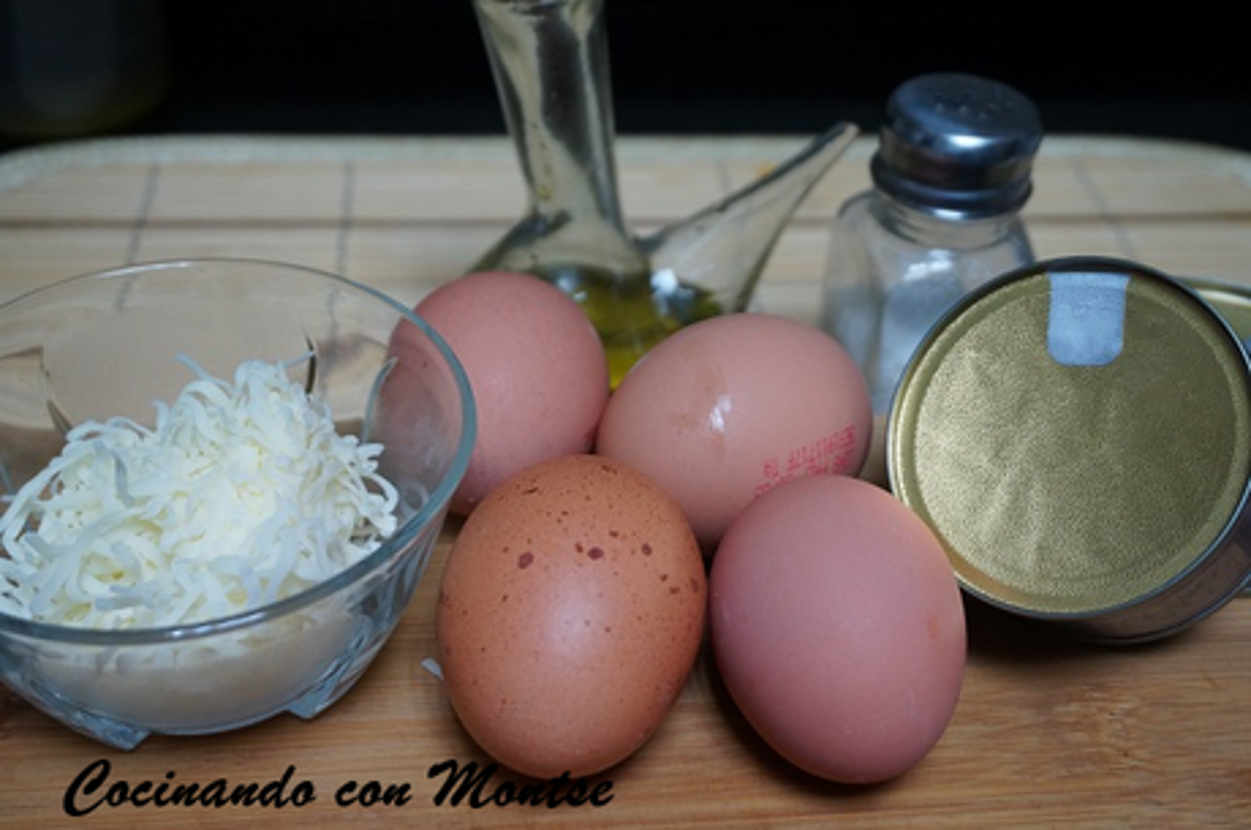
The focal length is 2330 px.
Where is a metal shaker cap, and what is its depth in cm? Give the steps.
Location: (958, 145)
Endpoints: (879, 142), (1037, 148)
Span in the image = sqrt((1037 - 879)^2 + (148 - 142)^2) = 158 px
True span: about 3.4 cm
Distance = focal length * true span / span in the image = 2330 * 3.4 / 158 = 50.1 cm
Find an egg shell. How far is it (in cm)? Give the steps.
Location: (569, 616)
Endpoints: (531, 774), (605, 458)
Span in the image = sqrt((605 - 531)^2 + (774 - 458)^2) = 325 px
True span: about 5.9 cm
Distance = focal length * true span / span in the image = 2330 * 5.9 / 325 = 42.3 cm
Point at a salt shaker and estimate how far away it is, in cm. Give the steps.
Location: (928, 219)
Endpoints: (874, 409), (994, 83)
Span in the image = sqrt((994 - 874)^2 + (409 - 83)^2) = 347 px
True span: about 7.7 cm
Distance = focal length * true span / span in the image = 2330 * 7.7 / 347 = 51.7 cm
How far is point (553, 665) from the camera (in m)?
0.418
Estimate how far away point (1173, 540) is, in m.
0.450
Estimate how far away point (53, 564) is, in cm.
43.2
